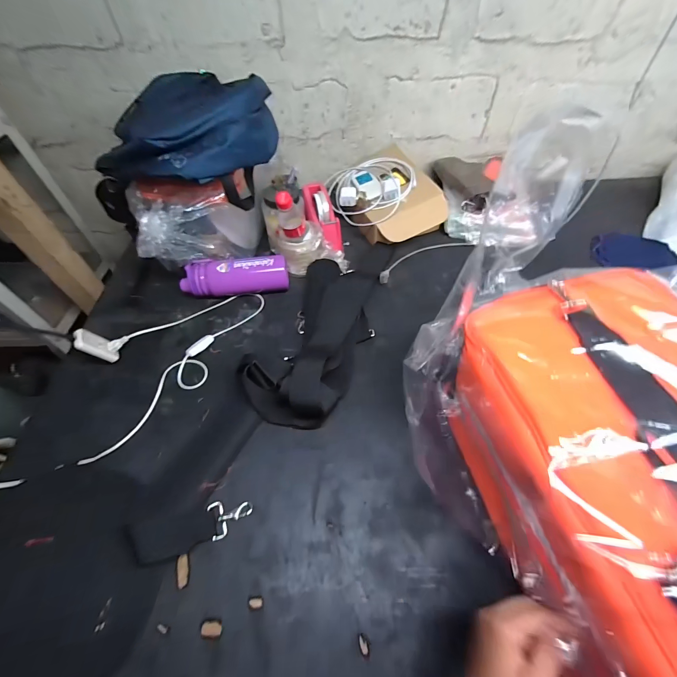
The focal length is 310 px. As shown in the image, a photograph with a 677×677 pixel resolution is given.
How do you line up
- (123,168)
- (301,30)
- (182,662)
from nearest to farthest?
(182,662)
(123,168)
(301,30)

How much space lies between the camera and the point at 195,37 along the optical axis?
771 mm

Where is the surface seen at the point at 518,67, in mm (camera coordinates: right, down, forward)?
(478, -718, 828)

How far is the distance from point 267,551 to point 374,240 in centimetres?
70.0

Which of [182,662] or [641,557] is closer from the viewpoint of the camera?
[641,557]

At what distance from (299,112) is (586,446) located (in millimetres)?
1021

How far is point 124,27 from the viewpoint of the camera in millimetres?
758

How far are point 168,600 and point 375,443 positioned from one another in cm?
35.0

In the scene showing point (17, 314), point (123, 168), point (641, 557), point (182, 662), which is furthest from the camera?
point (17, 314)

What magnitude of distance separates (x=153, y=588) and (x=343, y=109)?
1.130 m

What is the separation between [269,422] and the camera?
1.803 ft

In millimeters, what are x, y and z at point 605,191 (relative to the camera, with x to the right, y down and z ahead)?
(724, -398, 845)

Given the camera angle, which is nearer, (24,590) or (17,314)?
(24,590)

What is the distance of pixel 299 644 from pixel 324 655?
0.106 feet

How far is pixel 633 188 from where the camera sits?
0.894 meters

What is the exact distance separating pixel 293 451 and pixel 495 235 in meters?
0.700

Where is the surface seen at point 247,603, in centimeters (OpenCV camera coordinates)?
(-11.8, 34.4, 40.6)

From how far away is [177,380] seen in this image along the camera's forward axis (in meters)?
0.596

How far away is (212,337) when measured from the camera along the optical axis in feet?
2.144

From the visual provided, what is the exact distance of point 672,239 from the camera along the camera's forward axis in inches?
32.20

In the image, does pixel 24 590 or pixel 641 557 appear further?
pixel 24 590

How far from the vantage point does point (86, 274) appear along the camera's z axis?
2.915ft

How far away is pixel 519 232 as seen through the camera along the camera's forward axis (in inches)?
30.93
